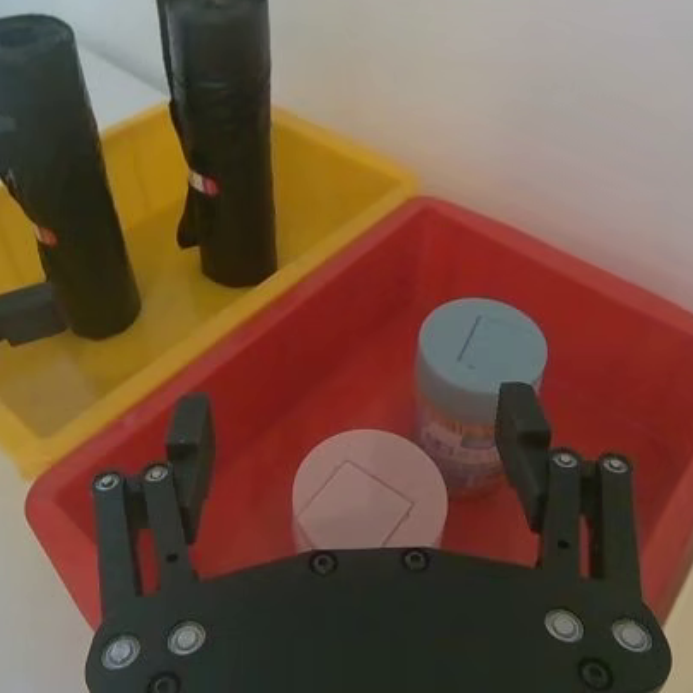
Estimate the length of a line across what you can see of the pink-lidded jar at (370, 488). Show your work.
True size ~ 4.8 cm
Edge pixels: (294, 491), (446, 487)
Apparent size = sqrt((446 - 294)**2 + (491 - 487)**2) = 152 px
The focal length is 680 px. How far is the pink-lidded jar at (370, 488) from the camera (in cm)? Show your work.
Depth = focal length * true size / apparent size = 680 * 4.8 / 152 = 21.5 cm
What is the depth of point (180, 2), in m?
0.29
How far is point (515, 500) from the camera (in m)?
0.30
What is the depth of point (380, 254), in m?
0.33
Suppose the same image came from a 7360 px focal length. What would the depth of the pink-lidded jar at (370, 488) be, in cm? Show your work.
Depth = focal length * true size / apparent size = 7360 * 4.8 / 152 = 232.4 cm
